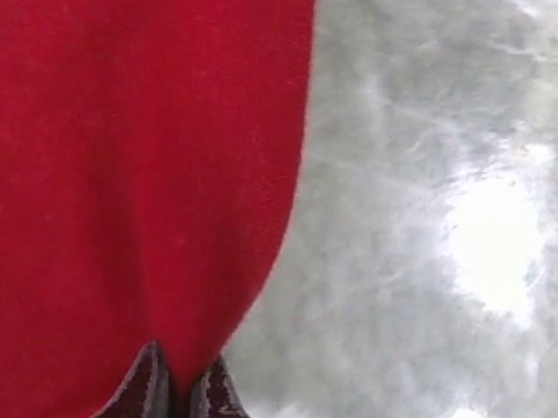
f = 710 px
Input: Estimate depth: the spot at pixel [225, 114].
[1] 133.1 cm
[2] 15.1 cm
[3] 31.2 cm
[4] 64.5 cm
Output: [2] 15.1 cm
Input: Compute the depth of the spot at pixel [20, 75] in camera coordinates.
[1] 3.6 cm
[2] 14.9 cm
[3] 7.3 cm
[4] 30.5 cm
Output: [2] 14.9 cm
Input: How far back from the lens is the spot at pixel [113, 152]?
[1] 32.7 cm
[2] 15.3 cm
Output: [2] 15.3 cm
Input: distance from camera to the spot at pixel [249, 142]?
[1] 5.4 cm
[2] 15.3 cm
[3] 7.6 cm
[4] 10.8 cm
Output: [2] 15.3 cm
